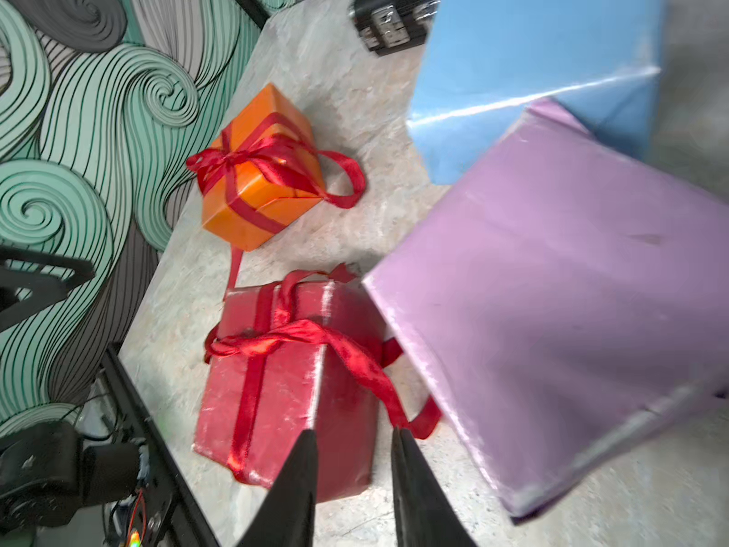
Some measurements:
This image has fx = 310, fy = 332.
Straight-line distance, the surface at [429, 257] to the surface at [216, 18]?
1) 76.4 centimeters
2) 36.5 centimeters
1
Compare the depth of the surface at [292, 268] and the surface at [373, 242]; which is closer to the camera?
1) the surface at [373, 242]
2) the surface at [292, 268]
1
For this image, determine the depth of the surface at [530, 116].
1) 17.4 centimeters
2) 11.9 centimeters
3) 25.4 centimeters
1
